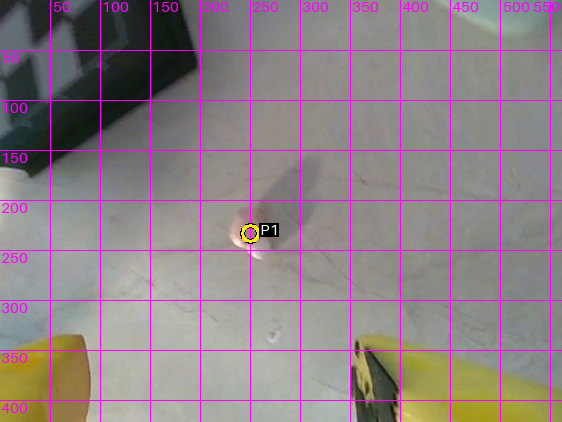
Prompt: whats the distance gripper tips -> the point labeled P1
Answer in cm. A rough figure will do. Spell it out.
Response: eighteen centimetres

